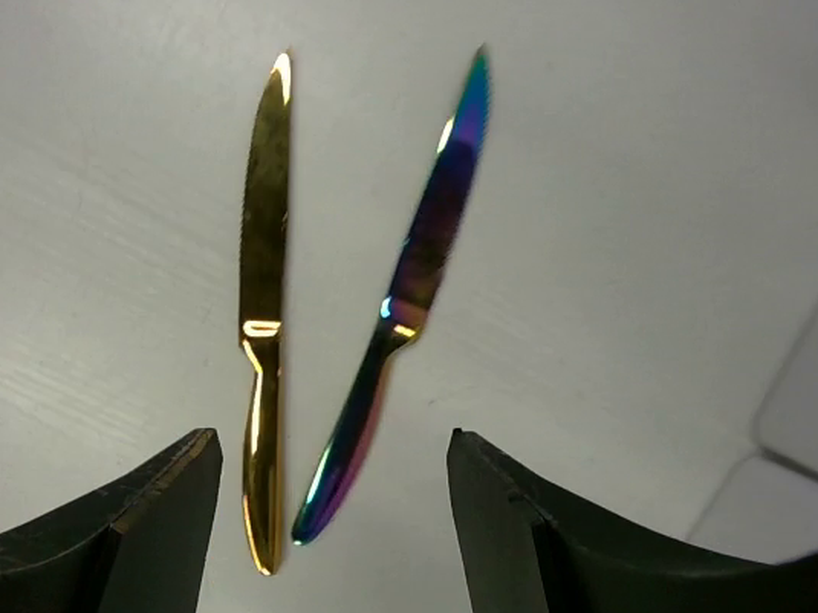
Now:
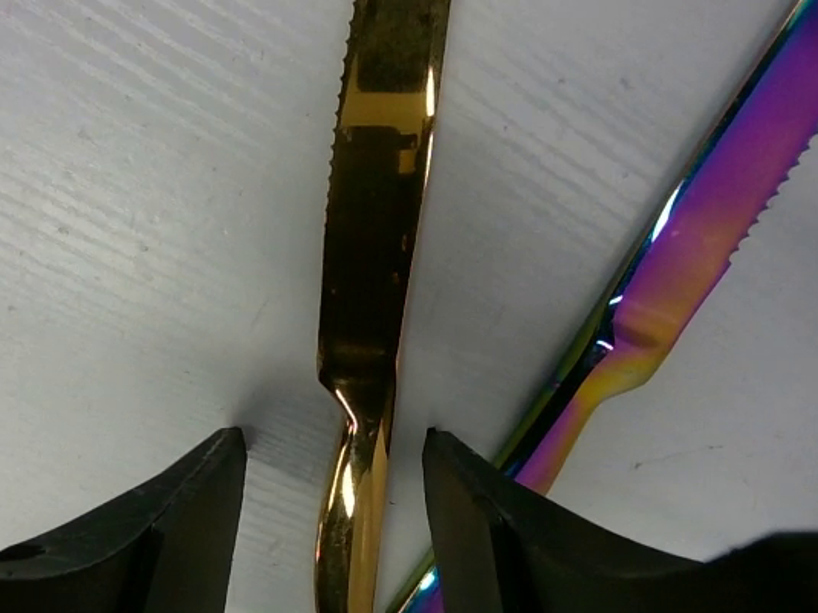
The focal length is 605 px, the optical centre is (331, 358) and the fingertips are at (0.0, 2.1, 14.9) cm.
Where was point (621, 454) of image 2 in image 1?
[417, 394]
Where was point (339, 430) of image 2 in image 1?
[251, 383]
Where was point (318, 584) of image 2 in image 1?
[248, 505]
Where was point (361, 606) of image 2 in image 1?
[278, 520]
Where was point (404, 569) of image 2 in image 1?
[301, 489]
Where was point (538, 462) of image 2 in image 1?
[368, 406]
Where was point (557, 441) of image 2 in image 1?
[376, 389]
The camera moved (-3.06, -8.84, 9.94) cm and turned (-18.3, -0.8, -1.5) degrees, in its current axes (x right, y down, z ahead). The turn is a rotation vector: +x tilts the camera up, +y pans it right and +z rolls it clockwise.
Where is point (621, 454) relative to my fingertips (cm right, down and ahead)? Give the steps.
Match in image 1: (417, 394)
Lens distortion: small
Corrected for the turn = (417, 394) rotated by (18.3, 0.8, 1.5) degrees = (430, 199)
Shift in y = 199 − 454 = -255 px
Pixels from centre = 199 − 358 = -159 px
Depth = (focal length × move down − pixels from centre × move ahead) / shift = (605 × (-8.84) − (-159) × 9.94) / (-255) = (-5348.2 − (-1580.46)) / (-255) = -3767.74 / (-255) = 14.8 cm
Right of the camera = (x − centre x) × depth / focal length = (621 − 331) × 14.8 / 605 = 7.1 cm
Down from the camera = (y − centre y) × depth / focal length = (454 − 358) × 14.8 / 605 = 2.3 cm
From the fingertips = (right, down, depth) − fingertips = (7.1, 2.3, 14.8) − (0.0, 2.1, 14.9) = (7.1, 0.2, -0.1) cm
Would closing now pinch that exact spot? no
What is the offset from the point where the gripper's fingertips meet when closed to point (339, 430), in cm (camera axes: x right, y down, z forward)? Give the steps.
Match in image 1: (251, 383)
Lens distortion: small
Corrected for the turn = (251, 383) rotated by (18.3, 0.8, 1.5) degrees = (259, 183)
Shift in y = 183 − 430 = -247 px
Pixels from centre = 183 − 358 = -175 px
Depth = (focal length × move down − pixels from centre × move ahead) / shift = (605 × (-8.84) − (-175) × 9.94) / (-247) = (-5348.2 − (-1739.5)) / (-247) = -3608.7 / (-247) = 14.6 cm
Right of the camera = (x − centre x) × depth / focal length = (339 − 331) × 14.6 / 605 = 0.2 cm
Down from the camera = (y − centre y) × depth / focal length = (430 − 358) × 14.6 / 605 = 1.7 cm
From the fingertips = (right, down, depth) − fingertips = (0.2, 1.7, 14.6) − (0.0, 2.1, 14.9) = (0.2, -0.4, -0.3) cm
Would closing now pinch that exact spot? yes
